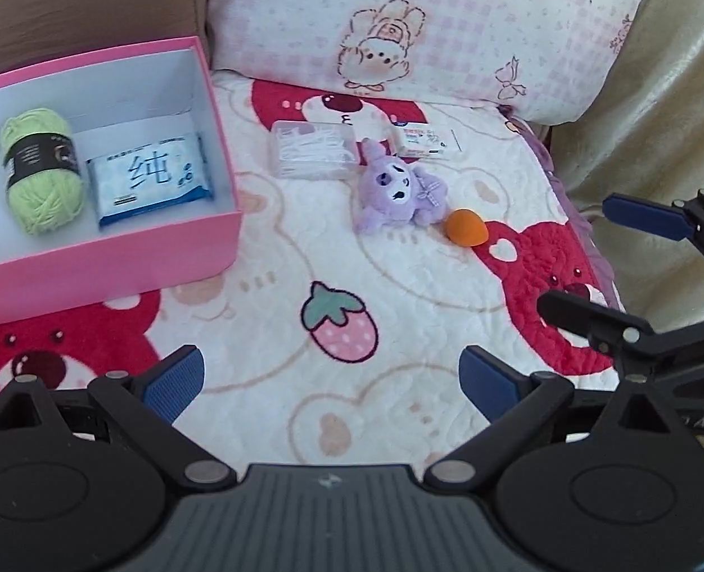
(1) Check which of the spot at [533, 332] and the spot at [309, 396] is farther from the camera.
Solution: spot at [533, 332]
(2) How far is the spot at [309, 396] to the spot at [216, 467] (centimeters)? Leave out the unit.
Solution: 29.4
(3) closest to cam between the spot at [216, 467] and the spot at [34, 365]?
Solution: spot at [216, 467]
(4) The spot at [70, 36] to the spot at [533, 332], how far (centimeters)? Leave out the unit.
Solution: 57.3
(5) Estimate the camera's range to the spot at [150, 287]. Answer in centimeters. Leave out the unit.
Solution: 33.4
(6) Tell me how far into the scene the spot at [431, 397] sits, measured from the camera. Answer in centimeters. Leave out the unit.
Solution: 37.4
